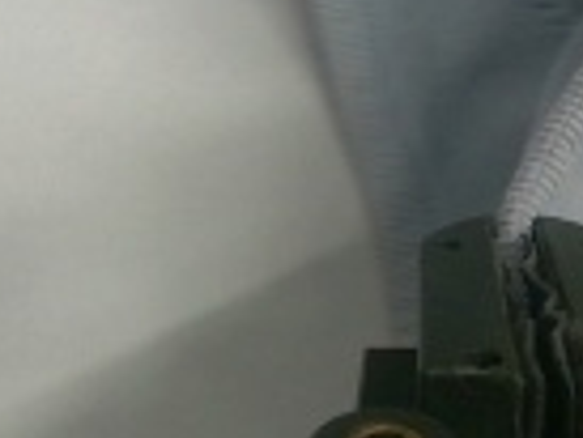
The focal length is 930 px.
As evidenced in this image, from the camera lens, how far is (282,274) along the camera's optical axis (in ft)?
0.50

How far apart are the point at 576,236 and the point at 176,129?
0.08m

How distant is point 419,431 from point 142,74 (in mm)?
107

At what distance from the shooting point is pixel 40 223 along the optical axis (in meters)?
0.15

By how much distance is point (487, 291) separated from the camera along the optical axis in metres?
0.09

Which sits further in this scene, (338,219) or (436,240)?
(338,219)

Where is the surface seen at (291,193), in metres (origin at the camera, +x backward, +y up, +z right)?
(-0.160, 0.004, 0.001)

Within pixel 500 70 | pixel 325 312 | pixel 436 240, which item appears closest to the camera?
pixel 436 240

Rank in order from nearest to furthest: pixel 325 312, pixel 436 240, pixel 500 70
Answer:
1. pixel 436 240
2. pixel 325 312
3. pixel 500 70

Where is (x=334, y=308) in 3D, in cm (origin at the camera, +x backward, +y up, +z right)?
(-15.2, -1.5, 0.7)

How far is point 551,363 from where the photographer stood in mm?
86

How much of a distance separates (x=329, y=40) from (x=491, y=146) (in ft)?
0.12

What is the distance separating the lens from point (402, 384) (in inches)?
3.50

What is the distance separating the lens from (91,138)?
0.513 ft

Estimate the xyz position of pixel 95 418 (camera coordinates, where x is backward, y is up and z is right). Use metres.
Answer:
(-0.134, -0.028, -0.027)

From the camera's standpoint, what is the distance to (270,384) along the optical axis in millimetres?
143

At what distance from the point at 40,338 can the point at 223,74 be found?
5.8cm

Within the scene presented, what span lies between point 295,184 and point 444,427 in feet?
0.30

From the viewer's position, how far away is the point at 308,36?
17.9cm

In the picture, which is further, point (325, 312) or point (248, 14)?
point (248, 14)

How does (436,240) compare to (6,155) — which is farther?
(6,155)

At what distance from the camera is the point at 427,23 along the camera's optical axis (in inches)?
6.94
